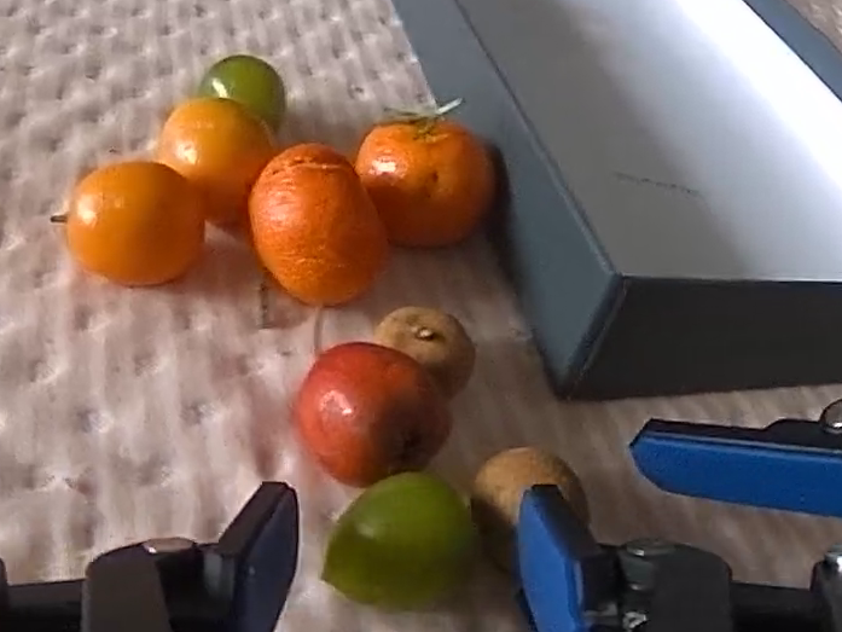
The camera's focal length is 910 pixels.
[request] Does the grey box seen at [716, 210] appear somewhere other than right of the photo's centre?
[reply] No.
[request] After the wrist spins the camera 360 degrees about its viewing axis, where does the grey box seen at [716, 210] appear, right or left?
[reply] Right.
